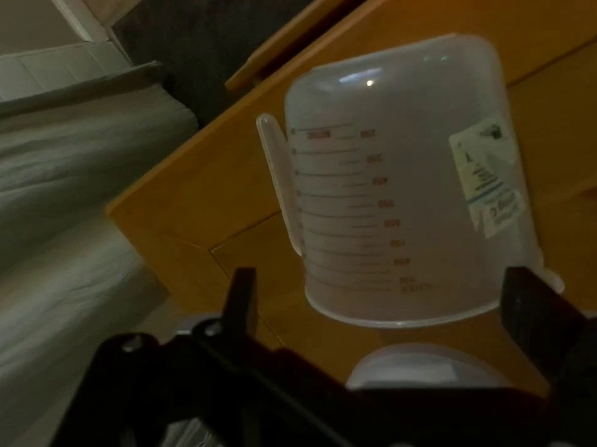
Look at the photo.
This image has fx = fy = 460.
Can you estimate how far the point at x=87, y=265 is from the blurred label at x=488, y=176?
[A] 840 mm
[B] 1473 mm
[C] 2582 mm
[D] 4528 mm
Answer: A
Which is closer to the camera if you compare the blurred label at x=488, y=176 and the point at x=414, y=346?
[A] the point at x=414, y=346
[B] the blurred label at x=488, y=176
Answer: B
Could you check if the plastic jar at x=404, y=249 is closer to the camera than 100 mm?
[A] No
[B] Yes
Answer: A
